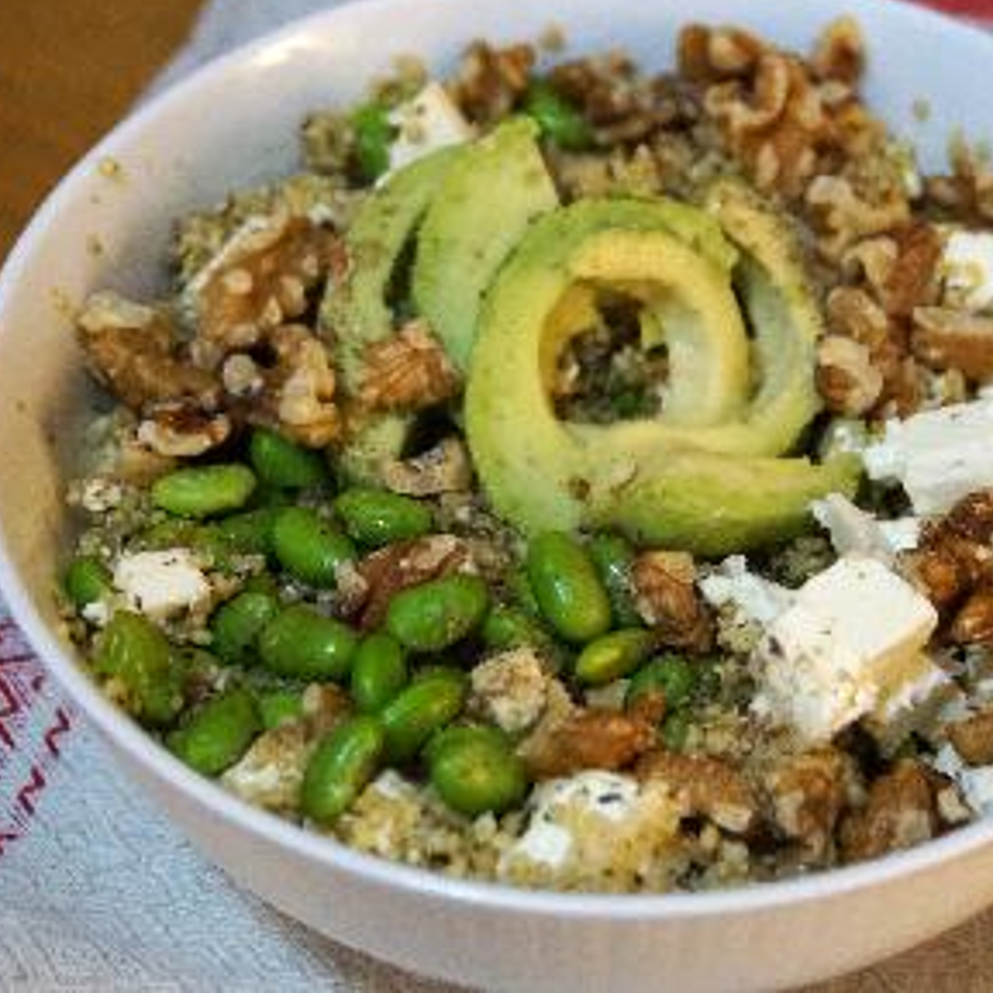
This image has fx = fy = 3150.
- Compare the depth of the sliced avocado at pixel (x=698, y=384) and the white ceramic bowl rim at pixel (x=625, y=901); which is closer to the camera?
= white ceramic bowl rim
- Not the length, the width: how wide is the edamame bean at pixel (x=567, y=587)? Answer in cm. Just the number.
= 0.8
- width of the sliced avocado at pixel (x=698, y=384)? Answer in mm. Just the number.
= 52
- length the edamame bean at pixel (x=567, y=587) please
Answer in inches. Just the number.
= 0.6
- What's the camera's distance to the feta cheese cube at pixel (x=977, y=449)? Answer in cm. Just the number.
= 42.7
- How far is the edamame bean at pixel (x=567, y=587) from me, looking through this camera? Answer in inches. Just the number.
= 16.1
